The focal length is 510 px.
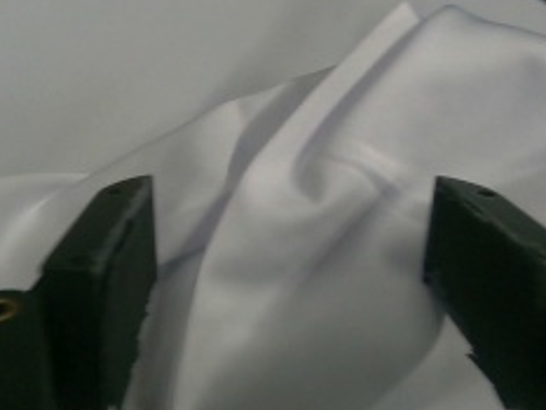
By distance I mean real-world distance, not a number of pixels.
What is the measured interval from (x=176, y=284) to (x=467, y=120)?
0.102 metres

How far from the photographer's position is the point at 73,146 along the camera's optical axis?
19.4 cm

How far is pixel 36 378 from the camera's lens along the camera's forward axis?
53 mm

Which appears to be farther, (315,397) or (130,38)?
(130,38)

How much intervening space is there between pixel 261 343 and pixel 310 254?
0.093ft

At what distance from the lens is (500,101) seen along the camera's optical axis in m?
0.140

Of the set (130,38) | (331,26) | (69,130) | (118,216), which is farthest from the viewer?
(331,26)

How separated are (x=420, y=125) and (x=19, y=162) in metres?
0.141

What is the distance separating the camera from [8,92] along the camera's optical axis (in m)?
0.197

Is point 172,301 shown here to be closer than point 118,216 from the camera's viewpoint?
No

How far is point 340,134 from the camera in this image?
15.1cm

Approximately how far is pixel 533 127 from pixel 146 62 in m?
0.165

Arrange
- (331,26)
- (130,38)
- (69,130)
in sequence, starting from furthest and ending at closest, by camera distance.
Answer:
(331,26) > (130,38) > (69,130)

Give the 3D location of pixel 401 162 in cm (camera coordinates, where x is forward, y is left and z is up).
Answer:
(14.9, -3.7, 1.2)

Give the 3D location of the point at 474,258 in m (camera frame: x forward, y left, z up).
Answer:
(0.090, -0.035, -0.009)

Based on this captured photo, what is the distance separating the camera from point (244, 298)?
141 mm

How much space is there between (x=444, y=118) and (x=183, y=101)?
12.0cm

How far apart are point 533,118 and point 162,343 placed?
0.121m

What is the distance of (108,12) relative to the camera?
23.9cm

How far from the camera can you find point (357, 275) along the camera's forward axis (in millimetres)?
143

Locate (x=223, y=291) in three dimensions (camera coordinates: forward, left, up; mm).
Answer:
(141, 14, -24)

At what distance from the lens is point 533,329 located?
0.241 ft
